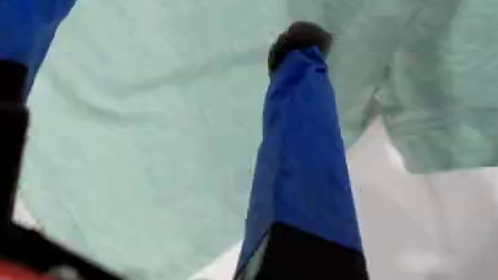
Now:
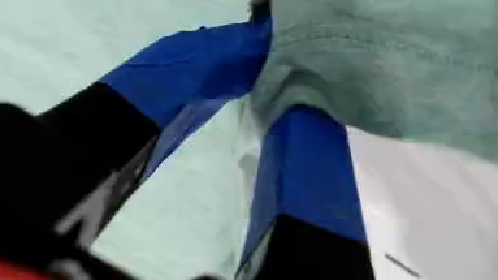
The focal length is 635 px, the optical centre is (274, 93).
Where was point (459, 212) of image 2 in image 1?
[415, 216]
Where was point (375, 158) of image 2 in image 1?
[357, 149]
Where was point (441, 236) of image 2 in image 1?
[393, 236]
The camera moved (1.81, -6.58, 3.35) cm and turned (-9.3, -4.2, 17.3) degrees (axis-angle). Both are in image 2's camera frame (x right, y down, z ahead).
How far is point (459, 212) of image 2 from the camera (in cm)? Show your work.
In image 1: (415, 216)
Lens distortion: small
Without the rotation = (415, 216) rotated by (9.3, 4.2, -17.3) degrees = (477, 60)
Shift in y = 60 - 212 = -152 px
Pixels from centre = 60 - 93 = -33 px
Depth = (focal length * move down - pixels from centre * move ahead) / shift = (635 * (-6.58) - (-33) * 3.35) / (-152) = (-4178.3 - (-110.55)) / (-152) = -4067.75 / (-152) = 26.8 cm
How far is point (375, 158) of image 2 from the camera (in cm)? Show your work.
In image 1: (357, 149)
Lens distortion: small
Without the rotation = (357, 149) rotated by (9.3, 4.2, -17.3) degrees = (402, 13)
Shift in y = 13 - 158 = -145 px
Pixels from centre = 13 - 93 = -80 px
Depth = (focal length * move down - pixels from centre * move ahead) / shift = (635 * (-6.58) - (-80) * 3.35) / (-145) = (-4178.3 - (-268)) / (-145) = -3910.3 / (-145) = 27.0 cm
